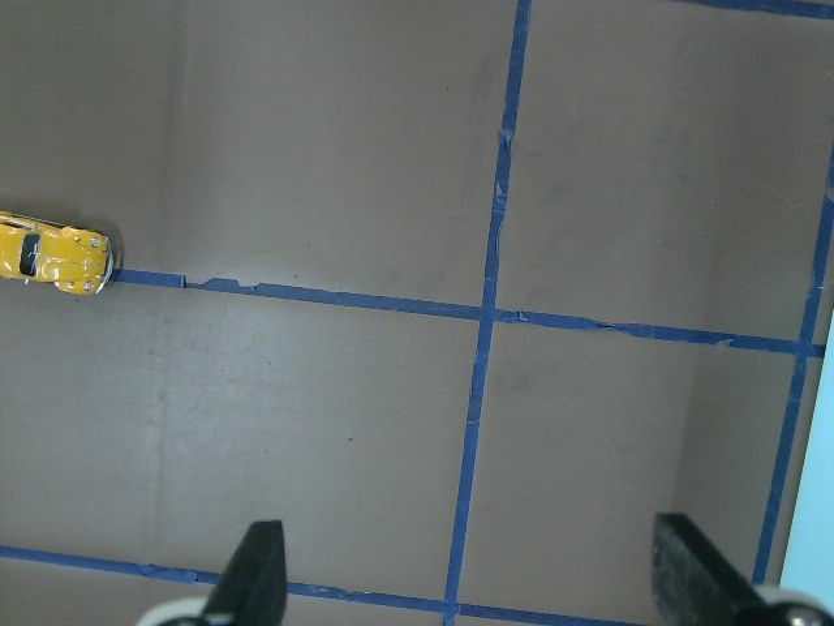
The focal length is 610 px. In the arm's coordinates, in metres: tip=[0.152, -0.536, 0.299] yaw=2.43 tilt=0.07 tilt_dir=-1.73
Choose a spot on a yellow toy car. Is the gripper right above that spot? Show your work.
Yellow toy car: at (68, 257)
Where the gripper would land: (451, 366)
Error right in the image ≈ -0.270 m
Error up in the image ≈ 0.089 m
Image right, in the arm's axes = (cos(yaw), sin(yaw)) = (cos(2.43), sin(2.43)) = (-0.757, 0.653)
Image up, in the arm's axes = (-sin(yaw), cos(yaw)) = (-0.653, -0.757)
Move = error right × image right + error up × image up = -0.270 × (-0.757, 0.653) + 0.089 × (-0.653, -0.757) = (0.146, -0.244) m
New position = tip + move = (0.152, -0.536) + (0.146, -0.244) = (0.298, -0.780) m
Distance to move = √(0.146² + (-0.244)²) = 0.284 m
Lined up (within 0.02 m)? 0.284 ≥ 0.02, so no
